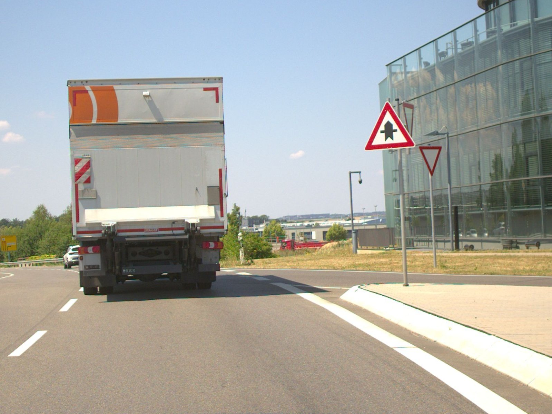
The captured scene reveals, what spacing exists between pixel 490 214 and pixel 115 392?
4139 cm

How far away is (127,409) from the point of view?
8.64 m

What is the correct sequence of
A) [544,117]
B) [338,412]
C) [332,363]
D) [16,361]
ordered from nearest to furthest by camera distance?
[338,412] → [332,363] → [16,361] → [544,117]

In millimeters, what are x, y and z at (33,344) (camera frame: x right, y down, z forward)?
(-2721, 1534, 13225)

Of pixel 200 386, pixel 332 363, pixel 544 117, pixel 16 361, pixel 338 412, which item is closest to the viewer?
pixel 338 412

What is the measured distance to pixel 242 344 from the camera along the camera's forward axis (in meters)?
12.7

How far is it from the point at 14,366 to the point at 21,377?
844 mm

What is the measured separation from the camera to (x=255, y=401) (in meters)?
8.91

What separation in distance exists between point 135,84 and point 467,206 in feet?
97.4

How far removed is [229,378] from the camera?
400 inches

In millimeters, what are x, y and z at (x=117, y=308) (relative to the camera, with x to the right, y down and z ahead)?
(-2467, 1568, 18353)

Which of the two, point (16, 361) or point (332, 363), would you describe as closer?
point (332, 363)

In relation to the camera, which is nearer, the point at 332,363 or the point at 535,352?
the point at 535,352

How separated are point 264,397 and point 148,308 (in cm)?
926

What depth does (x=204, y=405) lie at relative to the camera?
8.74 meters

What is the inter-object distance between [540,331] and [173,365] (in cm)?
377

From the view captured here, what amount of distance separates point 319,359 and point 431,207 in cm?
4732

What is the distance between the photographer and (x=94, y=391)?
31.6 feet

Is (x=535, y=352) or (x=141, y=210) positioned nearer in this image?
(x=535, y=352)

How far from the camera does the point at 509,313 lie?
14068 millimetres

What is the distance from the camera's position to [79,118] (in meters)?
18.6

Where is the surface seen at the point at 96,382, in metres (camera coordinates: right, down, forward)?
(-1.53, 1.49, 10.05)

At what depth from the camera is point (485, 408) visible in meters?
8.39
